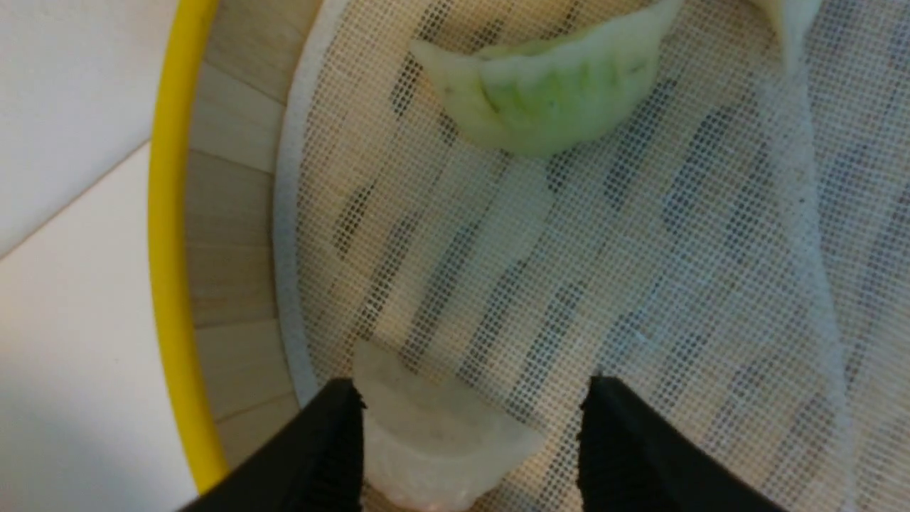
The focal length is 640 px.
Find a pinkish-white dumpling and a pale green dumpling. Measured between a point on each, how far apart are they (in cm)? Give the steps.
Pinkish-white dumpling: pixel (434, 449), depth: about 13.8 cm
Pale green dumpling: pixel (547, 100), depth: about 12.8 cm
Gap across the image: about 7.6 cm
Depth gap = 13.8 - 12.8 = 1.0 cm
Total distance = sqrt(gap across the image^2 + depth gap^2) = sqrt(7.6^2 + 1.0^2) = 7.7 cm
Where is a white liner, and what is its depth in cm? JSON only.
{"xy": [640, 284], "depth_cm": 14.1}
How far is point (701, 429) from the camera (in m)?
0.14
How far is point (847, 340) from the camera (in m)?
0.13
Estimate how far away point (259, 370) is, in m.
0.14
